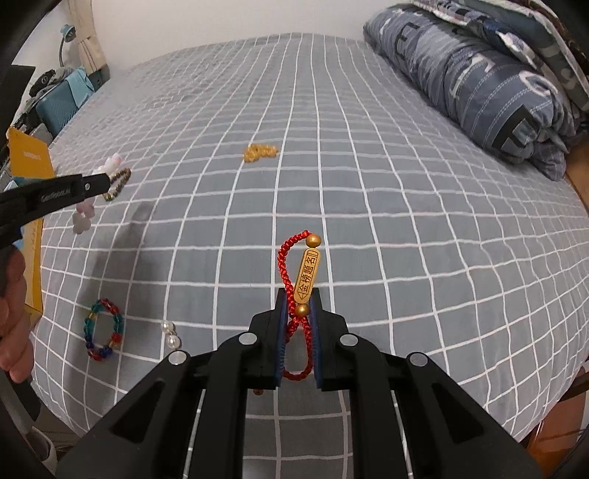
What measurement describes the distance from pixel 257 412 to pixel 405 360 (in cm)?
12.7

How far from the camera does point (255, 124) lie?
346mm

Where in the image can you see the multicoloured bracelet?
[105, 330]

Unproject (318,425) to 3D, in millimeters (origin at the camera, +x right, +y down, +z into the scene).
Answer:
(13, 134, 123)

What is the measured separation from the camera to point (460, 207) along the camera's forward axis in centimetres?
23.4

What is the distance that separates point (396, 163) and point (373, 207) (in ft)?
0.325

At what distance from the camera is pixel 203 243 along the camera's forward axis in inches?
8.13

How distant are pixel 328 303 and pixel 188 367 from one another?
5.36 inches

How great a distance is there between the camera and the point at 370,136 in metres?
0.323

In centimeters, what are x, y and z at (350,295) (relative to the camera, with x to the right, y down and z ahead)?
(4.2, 4.6, 18.4)

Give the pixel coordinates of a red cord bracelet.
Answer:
[295,280]

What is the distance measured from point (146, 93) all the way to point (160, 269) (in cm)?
75.6

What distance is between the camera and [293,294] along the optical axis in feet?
0.362

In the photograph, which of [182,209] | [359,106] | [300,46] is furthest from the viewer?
[300,46]

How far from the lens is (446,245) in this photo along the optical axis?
20.8 cm

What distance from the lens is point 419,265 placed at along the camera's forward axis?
0.648 ft

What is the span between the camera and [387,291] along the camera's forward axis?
0.608 ft

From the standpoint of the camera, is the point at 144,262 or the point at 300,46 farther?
the point at 300,46

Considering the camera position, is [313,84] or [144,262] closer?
[144,262]
